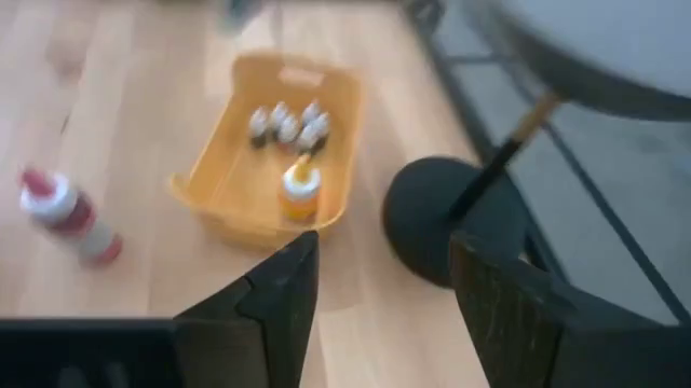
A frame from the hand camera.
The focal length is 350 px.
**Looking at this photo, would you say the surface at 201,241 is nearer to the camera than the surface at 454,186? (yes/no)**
yes

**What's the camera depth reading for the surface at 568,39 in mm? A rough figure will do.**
about 153 mm

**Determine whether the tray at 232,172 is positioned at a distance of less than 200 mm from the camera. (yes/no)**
no

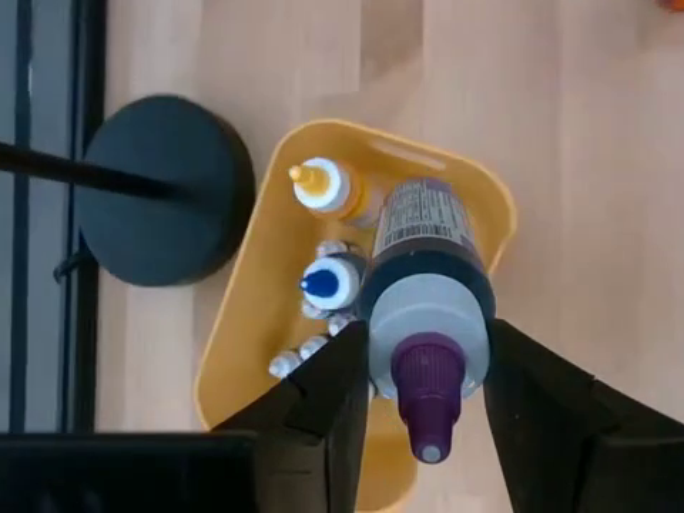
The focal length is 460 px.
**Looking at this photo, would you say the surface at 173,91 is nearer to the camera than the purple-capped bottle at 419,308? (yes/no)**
no

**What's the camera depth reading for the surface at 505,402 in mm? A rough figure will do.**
about 84 mm

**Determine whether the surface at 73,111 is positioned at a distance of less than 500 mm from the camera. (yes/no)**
yes

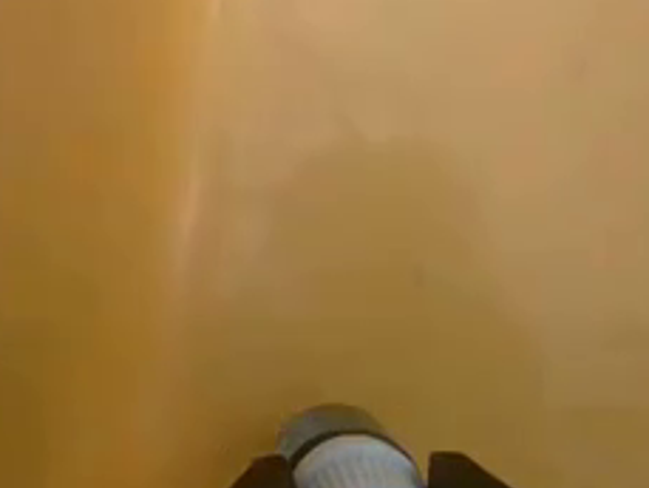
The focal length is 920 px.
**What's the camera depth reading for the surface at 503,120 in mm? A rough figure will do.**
about 136 mm

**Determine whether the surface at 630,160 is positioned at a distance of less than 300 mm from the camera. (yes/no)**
yes

